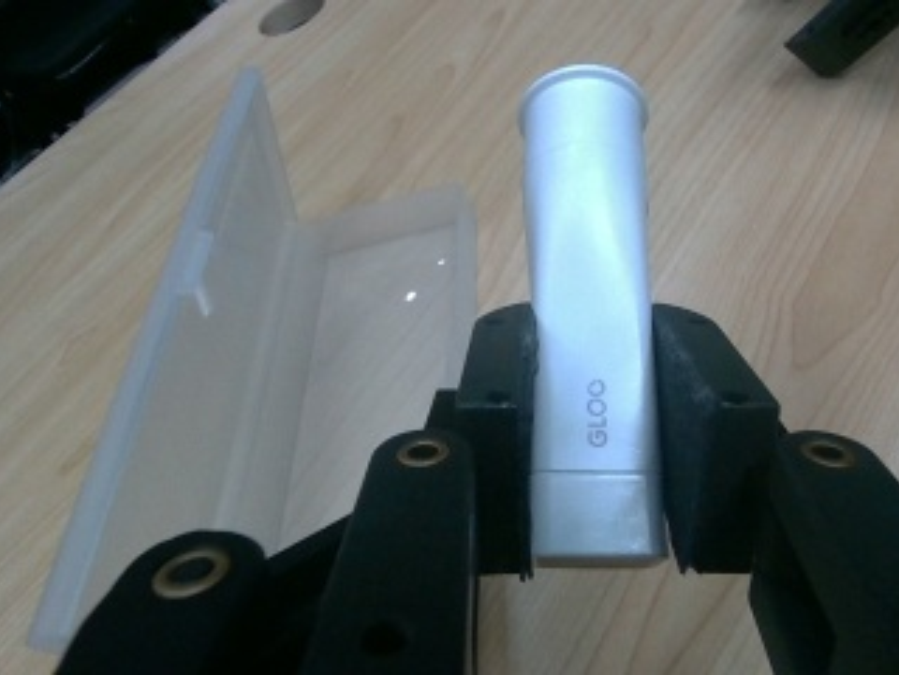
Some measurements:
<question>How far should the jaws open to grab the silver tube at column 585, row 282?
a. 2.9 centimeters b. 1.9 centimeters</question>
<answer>b</answer>
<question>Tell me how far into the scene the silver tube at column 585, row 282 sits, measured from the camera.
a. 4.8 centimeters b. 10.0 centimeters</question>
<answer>b</answer>
